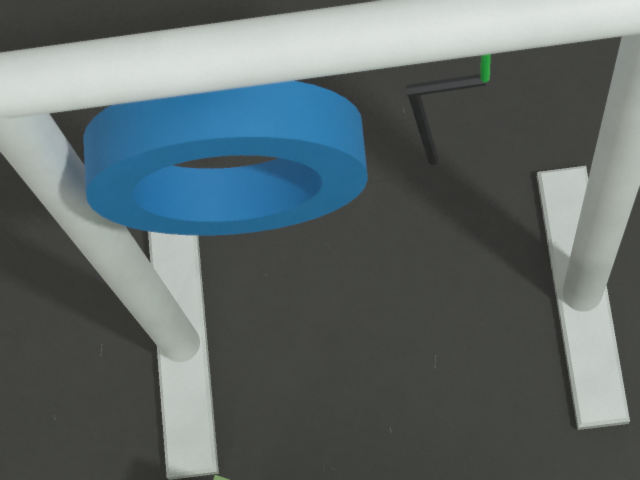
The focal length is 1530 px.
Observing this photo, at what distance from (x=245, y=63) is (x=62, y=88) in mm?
66

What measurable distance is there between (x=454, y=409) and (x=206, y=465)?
0.151 m

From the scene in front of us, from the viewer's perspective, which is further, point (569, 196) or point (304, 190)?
point (569, 196)

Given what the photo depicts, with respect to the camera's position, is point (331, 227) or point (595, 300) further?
point (331, 227)

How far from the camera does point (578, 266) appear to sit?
2.729ft

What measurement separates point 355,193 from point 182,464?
328 mm

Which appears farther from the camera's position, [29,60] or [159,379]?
[159,379]

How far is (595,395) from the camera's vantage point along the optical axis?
892mm

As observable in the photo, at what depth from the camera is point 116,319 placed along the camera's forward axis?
945mm

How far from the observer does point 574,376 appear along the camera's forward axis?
2.943 feet

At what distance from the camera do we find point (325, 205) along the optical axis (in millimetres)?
638

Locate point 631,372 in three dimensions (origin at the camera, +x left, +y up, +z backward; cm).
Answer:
(-18.5, -7.9, -90.7)

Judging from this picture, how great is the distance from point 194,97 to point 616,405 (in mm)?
421

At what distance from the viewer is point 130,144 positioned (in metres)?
0.568

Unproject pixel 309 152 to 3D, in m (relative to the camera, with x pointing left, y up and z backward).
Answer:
(0.004, 0.033, -0.578)

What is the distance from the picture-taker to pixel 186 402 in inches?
35.94

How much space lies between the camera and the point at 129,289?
0.767m
